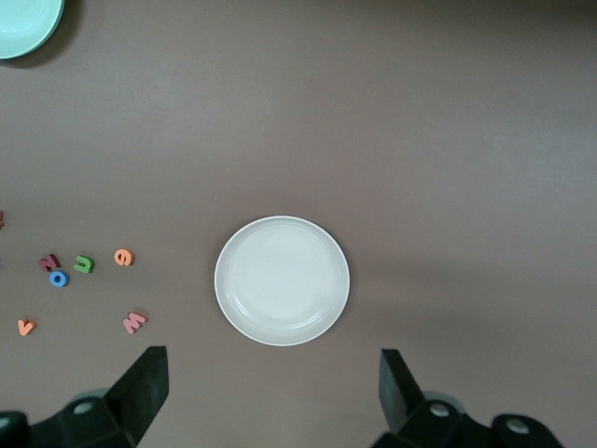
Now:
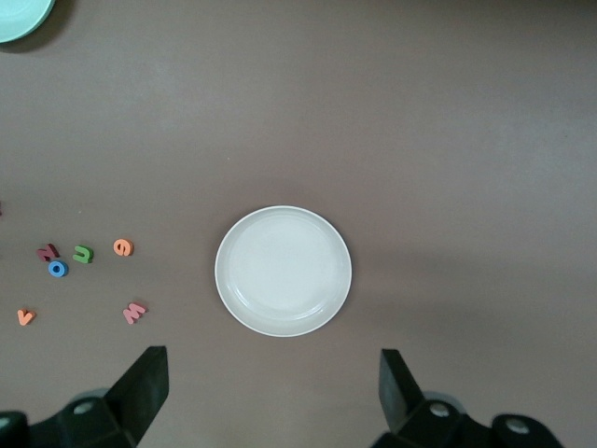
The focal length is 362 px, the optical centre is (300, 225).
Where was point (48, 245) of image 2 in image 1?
[50, 256]
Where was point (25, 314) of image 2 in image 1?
[26, 324]
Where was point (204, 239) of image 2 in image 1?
[204, 249]
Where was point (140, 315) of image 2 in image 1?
[140, 324]
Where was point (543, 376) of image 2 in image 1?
[541, 384]
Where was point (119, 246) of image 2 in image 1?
[120, 256]
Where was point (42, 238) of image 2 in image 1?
[43, 248]
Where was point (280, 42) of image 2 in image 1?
[278, 57]
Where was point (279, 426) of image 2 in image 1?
[278, 435]
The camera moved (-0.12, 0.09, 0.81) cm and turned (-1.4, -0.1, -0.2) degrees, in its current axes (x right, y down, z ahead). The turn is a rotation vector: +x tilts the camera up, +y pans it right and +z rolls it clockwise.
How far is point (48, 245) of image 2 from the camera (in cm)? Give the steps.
In image 1: (50, 256)
Lens distortion: small
With the camera's turn undone = (50, 256) rotated by (1.4, 0.1, 0.2) degrees = (51, 246)
Disparity in x = 51 - 48 = 3 px, too small to triangulate
Estimated depth ≈ 54.3 cm
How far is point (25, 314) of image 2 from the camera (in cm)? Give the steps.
In image 1: (26, 324)
Lens distortion: small
With the camera's turn undone = (26, 324) rotated by (1.4, 0.1, 0.2) degrees = (28, 313)
Disparity in x = 28 - 25 = 3 px, too small to triangulate
Estimated depth ≈ 56.7 cm
